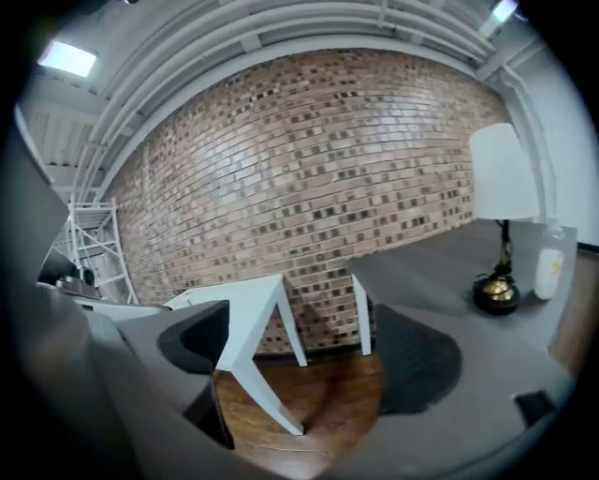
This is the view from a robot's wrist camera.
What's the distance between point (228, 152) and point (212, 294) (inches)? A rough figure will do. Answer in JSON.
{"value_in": 35}
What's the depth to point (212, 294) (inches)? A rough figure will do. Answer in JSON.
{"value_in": 28}
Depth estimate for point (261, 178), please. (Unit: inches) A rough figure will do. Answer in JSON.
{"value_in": 31}
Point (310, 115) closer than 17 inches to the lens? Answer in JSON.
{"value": false}
